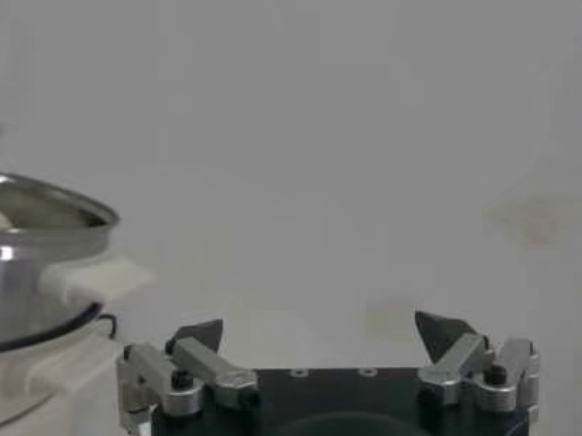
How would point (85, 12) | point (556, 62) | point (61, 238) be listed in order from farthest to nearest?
1. point (85, 12)
2. point (556, 62)
3. point (61, 238)

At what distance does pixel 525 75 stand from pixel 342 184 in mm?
268

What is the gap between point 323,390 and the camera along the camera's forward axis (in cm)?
15.5

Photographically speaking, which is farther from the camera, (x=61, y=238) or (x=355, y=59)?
(x=355, y=59)

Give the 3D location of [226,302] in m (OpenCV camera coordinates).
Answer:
(-0.088, 0.117, 0.661)

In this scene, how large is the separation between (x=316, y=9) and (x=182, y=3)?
7.16 inches

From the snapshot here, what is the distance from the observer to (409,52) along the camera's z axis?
0.60 meters

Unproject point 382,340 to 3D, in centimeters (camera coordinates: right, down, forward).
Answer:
(12.3, 16.4, 64.1)

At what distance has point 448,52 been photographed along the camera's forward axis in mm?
598

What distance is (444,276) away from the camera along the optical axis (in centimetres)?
62.3

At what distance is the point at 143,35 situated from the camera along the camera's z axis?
655 millimetres

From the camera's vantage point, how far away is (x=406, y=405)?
147mm

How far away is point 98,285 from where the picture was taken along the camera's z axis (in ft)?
1.03

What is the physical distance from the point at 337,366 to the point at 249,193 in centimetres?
26.4

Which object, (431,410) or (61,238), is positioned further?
(61,238)

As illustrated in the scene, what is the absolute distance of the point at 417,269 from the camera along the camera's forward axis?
2.055 ft

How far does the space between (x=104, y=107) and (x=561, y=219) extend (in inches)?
24.84

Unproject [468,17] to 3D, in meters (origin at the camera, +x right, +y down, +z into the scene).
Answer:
(0.225, -0.252, 0.592)

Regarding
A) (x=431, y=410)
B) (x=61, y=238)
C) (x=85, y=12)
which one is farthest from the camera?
(x=85, y=12)

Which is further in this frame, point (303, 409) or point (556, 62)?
point (556, 62)

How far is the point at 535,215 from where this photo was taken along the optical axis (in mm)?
603

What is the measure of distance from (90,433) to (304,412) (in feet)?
1.35

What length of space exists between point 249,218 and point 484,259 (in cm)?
31.4
